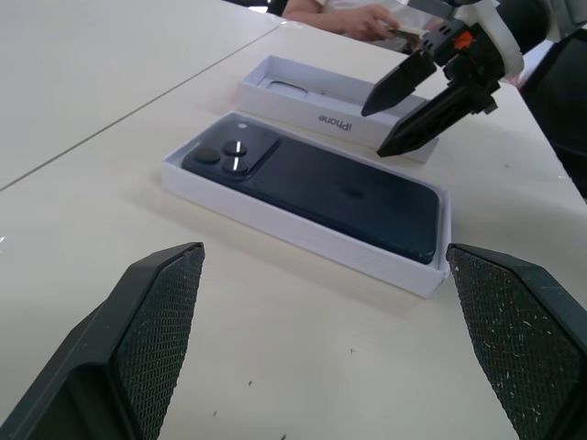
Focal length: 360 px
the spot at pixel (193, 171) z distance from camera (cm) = 21
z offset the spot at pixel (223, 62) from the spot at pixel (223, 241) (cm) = 21
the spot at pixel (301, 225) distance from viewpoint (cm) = 20
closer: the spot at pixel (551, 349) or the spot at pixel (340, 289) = spot at pixel (551, 349)
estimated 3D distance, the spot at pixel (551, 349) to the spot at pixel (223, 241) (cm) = 16
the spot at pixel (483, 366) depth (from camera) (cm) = 9
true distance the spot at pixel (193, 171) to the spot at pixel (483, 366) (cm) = 17
